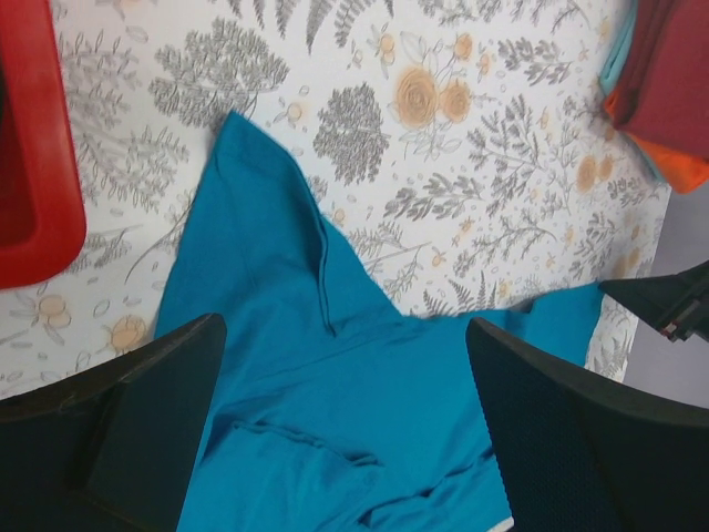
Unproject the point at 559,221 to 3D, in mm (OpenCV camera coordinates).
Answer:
(225, -51, 453)

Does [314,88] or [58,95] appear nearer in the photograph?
[58,95]

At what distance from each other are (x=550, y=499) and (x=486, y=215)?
12.57 inches

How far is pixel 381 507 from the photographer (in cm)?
39.7

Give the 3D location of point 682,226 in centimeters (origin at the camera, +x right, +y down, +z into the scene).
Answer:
(49.3, -6.4, 62.7)

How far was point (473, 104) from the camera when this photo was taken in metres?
0.336

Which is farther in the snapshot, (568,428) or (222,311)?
(222,311)

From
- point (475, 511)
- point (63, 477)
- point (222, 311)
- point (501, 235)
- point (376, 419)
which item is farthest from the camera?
point (475, 511)

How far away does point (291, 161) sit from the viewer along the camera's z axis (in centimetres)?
24.0

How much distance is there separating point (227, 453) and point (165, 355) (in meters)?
0.202

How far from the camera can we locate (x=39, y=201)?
130 mm

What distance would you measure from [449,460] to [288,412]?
22.2cm

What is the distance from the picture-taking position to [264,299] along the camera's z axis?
0.263 metres

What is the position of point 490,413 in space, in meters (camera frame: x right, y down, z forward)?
(0.041, 0.041, 0.123)

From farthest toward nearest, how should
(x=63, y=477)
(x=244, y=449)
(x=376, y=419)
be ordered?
(x=376, y=419), (x=244, y=449), (x=63, y=477)

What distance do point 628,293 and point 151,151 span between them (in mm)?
528

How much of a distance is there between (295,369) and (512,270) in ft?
0.806

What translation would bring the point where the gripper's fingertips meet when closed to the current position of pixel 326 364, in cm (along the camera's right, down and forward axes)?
(-1.3, 4.9, 16.2)

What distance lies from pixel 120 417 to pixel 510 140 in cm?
37.1

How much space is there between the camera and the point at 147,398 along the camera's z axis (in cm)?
9.4

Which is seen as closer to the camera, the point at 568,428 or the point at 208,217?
the point at 568,428

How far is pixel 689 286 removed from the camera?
0.465 meters

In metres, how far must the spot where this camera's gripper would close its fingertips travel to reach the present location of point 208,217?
0.125

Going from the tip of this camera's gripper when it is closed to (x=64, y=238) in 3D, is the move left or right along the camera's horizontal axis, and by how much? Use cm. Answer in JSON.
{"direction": "left", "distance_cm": 8.8}

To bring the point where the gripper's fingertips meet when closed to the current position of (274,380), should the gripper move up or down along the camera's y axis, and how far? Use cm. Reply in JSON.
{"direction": "down", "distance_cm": 5.5}

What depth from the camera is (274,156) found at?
0.240 m

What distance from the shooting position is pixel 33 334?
0.206 m
